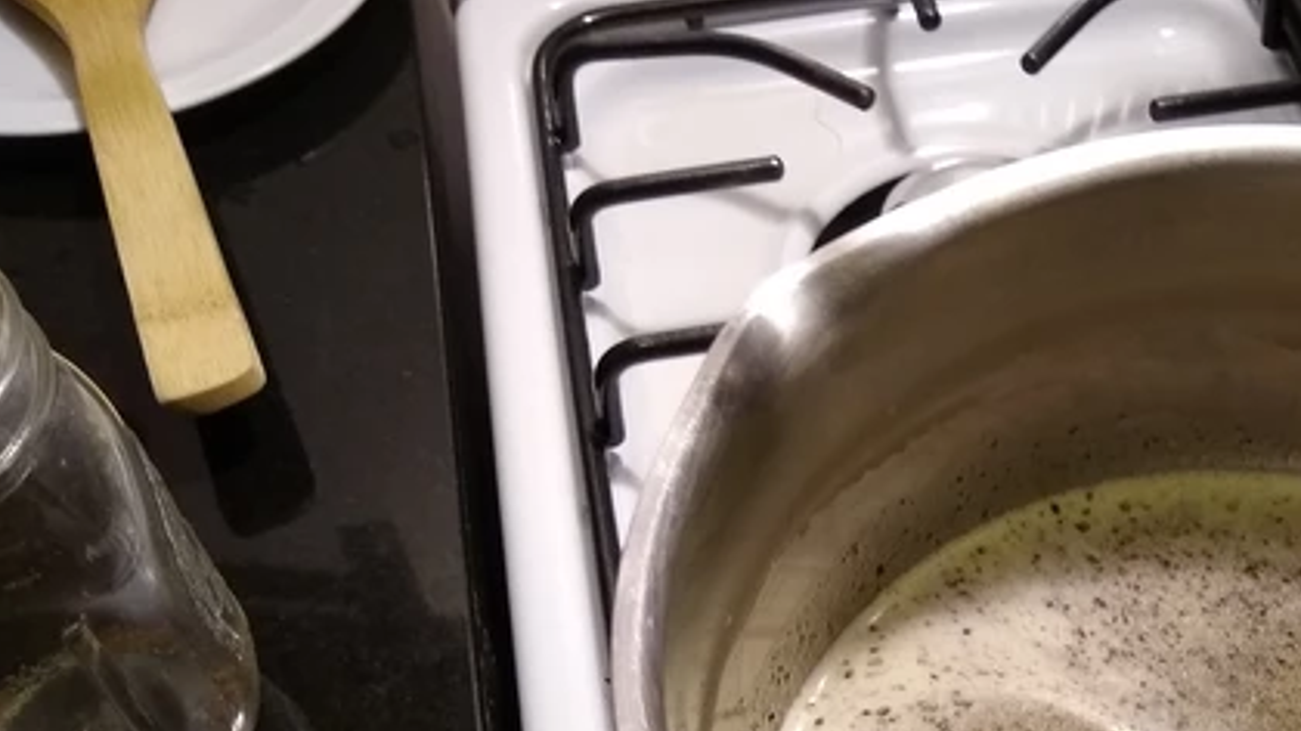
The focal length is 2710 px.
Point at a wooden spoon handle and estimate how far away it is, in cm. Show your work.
Pixel: (162, 227)
Edges: (97, 20), (218, 410)
Size in pixels = sqrt((218 - 97)^2 + (410 - 20)^2) = 408 px
Physical size ≈ 7.5 cm
Depth = focal length * physical size / size in pixels = 2710 * 7.5 / 408 = 49.8 cm
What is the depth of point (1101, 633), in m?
0.551
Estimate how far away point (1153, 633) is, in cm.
55.2
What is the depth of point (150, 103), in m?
0.521
